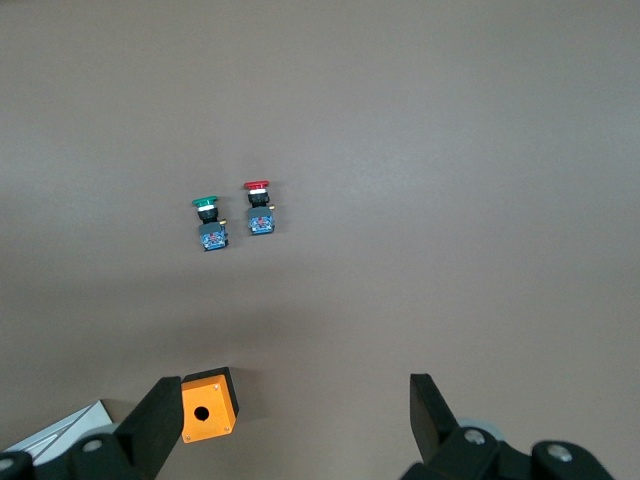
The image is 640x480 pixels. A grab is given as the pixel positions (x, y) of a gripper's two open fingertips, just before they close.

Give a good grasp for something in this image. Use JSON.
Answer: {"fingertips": [[243, 209], [281, 205]]}

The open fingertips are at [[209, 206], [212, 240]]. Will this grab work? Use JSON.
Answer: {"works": false, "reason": "too_narrow"}

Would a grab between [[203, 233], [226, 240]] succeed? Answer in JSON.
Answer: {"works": false, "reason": "finger_hits_object"}

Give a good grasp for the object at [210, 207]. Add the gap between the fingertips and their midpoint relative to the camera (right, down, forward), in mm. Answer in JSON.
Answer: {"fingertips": [[195, 227], [232, 218]], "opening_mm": 59, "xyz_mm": [-166, -28, 593]}

